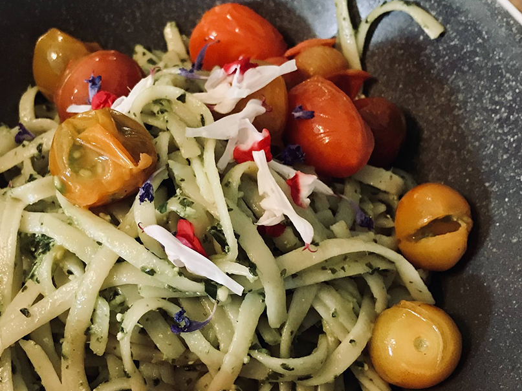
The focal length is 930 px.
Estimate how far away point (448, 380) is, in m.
0.245
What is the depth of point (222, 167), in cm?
25.4
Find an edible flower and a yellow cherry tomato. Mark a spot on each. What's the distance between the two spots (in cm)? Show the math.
Edible flower: pixel (239, 83), depth: about 26.0 cm
Yellow cherry tomato: pixel (101, 157), depth: about 24.1 cm
Difference across the image: about 4.4 cm
Depth difference = 26.0 - 24.1 = 1.9 cm
Straight-line distance = sqrt(difference across the image^2 + depth difference^2) = sqrt(4.4^2 + 1.9^2) = 4.8 cm
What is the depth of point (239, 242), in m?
0.246
